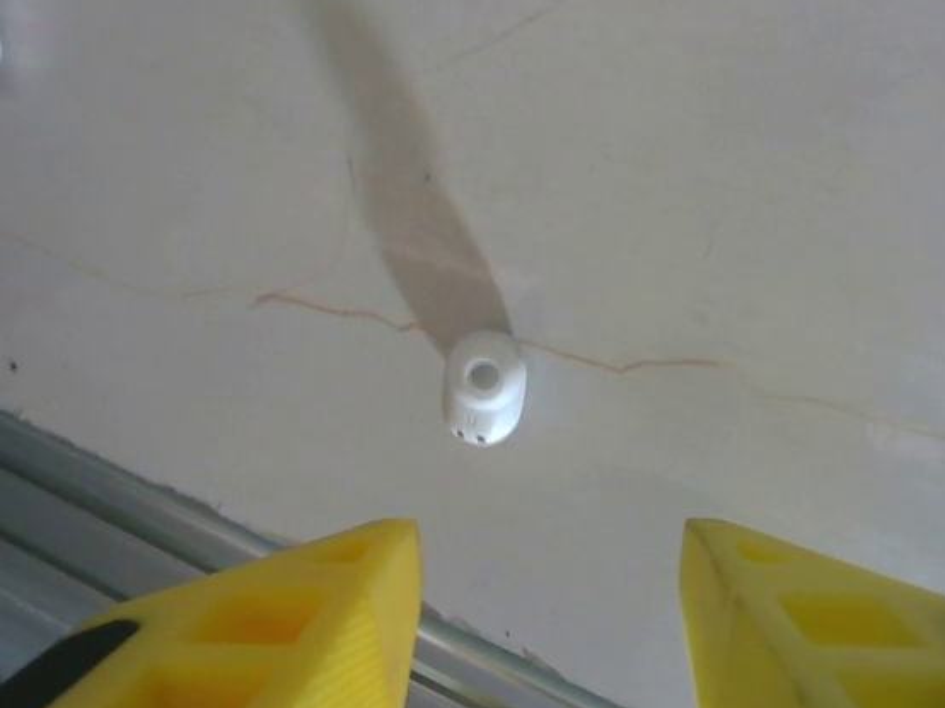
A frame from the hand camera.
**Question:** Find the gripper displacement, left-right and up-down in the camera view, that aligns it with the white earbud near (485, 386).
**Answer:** 12 mm left, 6 mm up

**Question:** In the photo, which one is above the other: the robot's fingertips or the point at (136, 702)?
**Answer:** the robot's fingertips

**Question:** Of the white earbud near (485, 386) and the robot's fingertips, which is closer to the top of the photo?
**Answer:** the white earbud near (485, 386)

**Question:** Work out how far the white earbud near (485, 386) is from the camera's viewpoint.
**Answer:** 121 mm

